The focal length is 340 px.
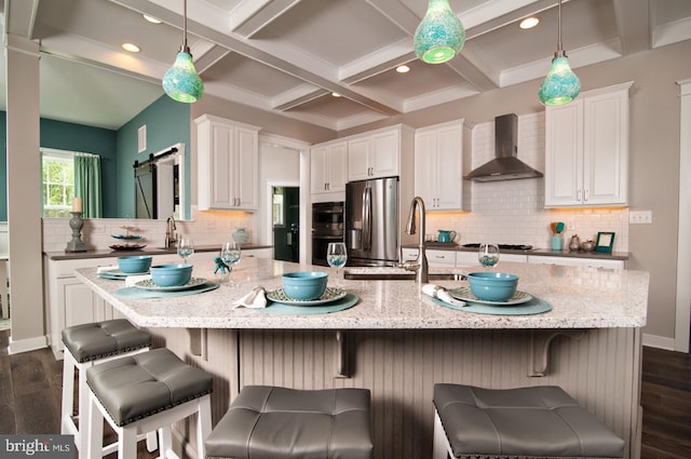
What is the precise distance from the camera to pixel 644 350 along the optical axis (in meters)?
3.07

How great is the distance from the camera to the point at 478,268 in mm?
2066

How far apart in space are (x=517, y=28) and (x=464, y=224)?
2.17 meters

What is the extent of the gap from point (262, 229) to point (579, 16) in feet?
19.0

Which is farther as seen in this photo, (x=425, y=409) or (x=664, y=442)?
(x=664, y=442)

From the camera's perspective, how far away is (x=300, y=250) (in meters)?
5.45

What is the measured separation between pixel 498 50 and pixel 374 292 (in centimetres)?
336

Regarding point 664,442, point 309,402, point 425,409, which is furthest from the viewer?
point 664,442

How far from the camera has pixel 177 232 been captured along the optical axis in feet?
13.0

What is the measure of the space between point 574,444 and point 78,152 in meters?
5.73

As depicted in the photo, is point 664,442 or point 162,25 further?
point 162,25

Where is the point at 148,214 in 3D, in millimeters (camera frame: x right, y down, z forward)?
(-2566, -197, 4473)

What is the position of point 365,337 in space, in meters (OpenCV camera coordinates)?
(0.07, 0.41, 1.29)

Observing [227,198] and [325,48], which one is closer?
[325,48]

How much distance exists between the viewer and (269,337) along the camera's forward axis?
128 centimetres

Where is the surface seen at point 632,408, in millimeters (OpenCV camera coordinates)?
(1067, 667, 1278)

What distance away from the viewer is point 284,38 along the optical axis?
3.24 m

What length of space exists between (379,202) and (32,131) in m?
3.52

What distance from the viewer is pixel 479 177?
13.0 ft

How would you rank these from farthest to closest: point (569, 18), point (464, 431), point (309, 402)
1. point (569, 18)
2. point (309, 402)
3. point (464, 431)

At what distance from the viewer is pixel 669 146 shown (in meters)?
3.10

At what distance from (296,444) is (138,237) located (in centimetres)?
359

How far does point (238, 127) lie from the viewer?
13.8 feet
